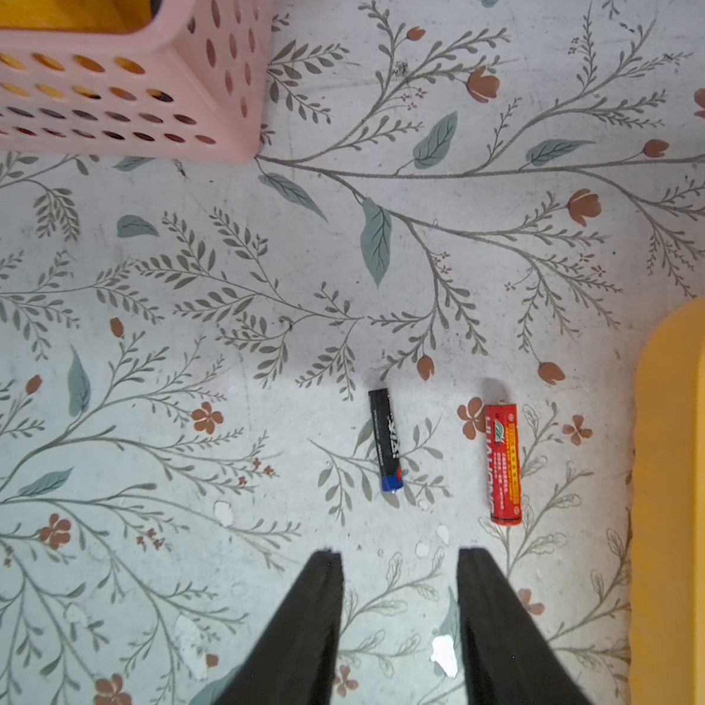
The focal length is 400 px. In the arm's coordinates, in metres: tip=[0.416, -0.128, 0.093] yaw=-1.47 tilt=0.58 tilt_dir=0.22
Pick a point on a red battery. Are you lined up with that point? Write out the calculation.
Red battery: pixel (499, 413)
Where the gripper would land: (425, 481)
Offset right in the image ≈ 0.032 m
Offset up in the image ≈ 0.030 m
Image right, in the arm's axes = (cos(yaw), sin(yaw)) = (cos(-1.47), sin(-1.47)) = (0.101, -0.995)
Image up, in the arm's axes = (-sin(yaw), cos(yaw)) = (0.995, 0.101)
Move = offset right × image right + offset up × image up = 0.032 × (0.101, -0.995) + 0.030 × (0.995, 0.101) = (0.033, -0.029) m
Target = tip + move = (0.416, -0.128) + (0.033, -0.029) = (0.449, -0.157) m
Distance to move = √(0.033² + (-0.029)²) = 0.044 m
Lined up (within 0.02 m)? 0.044 ≥ 0.02, so no
